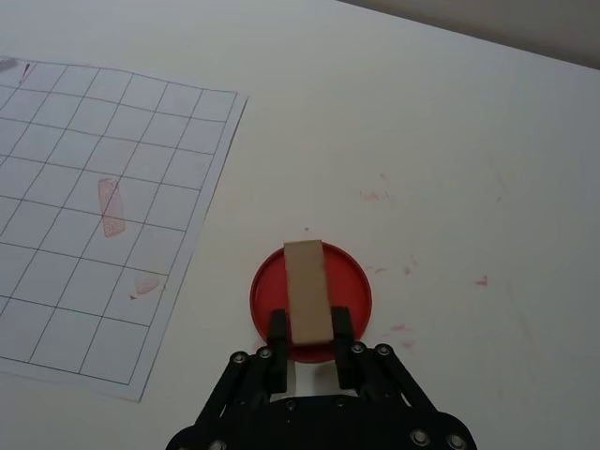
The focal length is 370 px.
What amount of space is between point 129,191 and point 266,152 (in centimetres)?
8.4

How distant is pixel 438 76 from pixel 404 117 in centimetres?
4.7

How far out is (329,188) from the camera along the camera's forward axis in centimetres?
22.2

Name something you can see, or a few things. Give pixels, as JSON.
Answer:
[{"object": "stamp", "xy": [307, 291]}]

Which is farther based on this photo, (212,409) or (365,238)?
(365,238)

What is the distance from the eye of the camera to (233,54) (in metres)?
0.26

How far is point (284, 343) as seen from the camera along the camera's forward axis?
0.15 metres

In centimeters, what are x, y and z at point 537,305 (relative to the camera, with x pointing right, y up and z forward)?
(13.0, -4.4, 20.1)

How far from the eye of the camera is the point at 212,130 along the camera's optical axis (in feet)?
0.77

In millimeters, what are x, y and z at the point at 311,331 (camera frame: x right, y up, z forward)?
(4, -46, 160)

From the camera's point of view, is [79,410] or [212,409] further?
[79,410]

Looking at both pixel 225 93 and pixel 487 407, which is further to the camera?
pixel 225 93

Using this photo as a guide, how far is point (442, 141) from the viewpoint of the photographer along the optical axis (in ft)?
0.78

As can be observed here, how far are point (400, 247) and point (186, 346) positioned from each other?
0.413 feet

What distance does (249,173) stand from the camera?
0.22 m

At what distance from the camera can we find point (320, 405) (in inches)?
4.25

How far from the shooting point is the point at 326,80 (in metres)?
0.25

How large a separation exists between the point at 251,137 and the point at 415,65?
131mm
